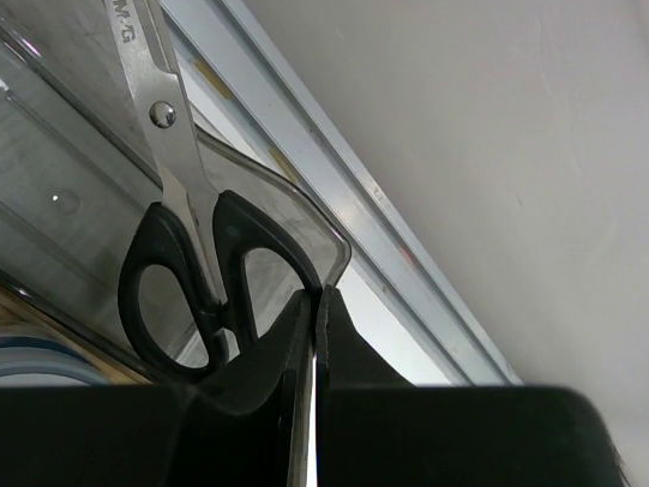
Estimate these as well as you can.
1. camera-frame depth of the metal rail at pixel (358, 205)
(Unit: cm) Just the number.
30.5
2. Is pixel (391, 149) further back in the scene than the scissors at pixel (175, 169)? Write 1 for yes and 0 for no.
1
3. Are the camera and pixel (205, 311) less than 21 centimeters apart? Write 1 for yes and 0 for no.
1
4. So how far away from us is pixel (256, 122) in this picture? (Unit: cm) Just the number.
25.8
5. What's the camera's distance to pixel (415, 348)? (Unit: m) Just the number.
0.314
